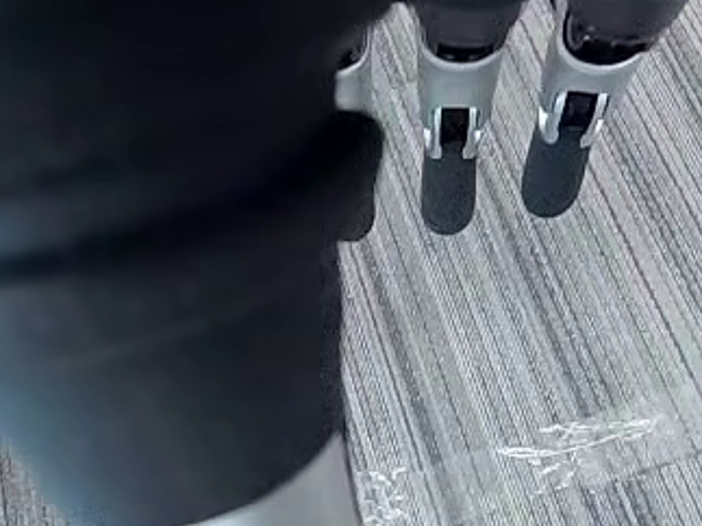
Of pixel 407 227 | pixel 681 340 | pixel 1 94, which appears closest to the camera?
pixel 1 94

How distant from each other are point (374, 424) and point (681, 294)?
293 millimetres

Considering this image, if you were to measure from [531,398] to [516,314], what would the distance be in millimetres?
80

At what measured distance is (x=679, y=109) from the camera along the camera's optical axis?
623mm

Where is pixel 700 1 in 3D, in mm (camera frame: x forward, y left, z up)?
(658, -332, 245)

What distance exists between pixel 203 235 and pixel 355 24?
0.03m

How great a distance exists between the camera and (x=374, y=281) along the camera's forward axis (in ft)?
2.17

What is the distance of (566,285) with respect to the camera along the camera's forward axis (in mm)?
594

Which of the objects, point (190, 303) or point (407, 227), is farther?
point (407, 227)

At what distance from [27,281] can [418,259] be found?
60.8 centimetres

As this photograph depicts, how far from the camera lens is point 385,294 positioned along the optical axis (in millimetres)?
651

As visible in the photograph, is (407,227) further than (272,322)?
Yes

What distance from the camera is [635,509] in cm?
50.8

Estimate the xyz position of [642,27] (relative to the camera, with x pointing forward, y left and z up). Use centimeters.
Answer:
(12.4, -5.2, 4.2)

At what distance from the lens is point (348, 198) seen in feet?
0.21

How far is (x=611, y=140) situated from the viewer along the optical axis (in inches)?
24.95

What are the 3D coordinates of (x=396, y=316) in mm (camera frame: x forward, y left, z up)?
(638, -44, -52)

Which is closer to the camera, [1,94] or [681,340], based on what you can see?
[1,94]

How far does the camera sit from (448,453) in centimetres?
57.2

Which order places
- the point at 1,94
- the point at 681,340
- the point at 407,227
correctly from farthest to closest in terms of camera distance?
the point at 407,227 > the point at 681,340 > the point at 1,94

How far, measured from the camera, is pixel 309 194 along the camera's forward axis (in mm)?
59

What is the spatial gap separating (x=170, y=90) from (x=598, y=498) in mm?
558

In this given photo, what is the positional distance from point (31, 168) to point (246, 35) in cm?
1.8
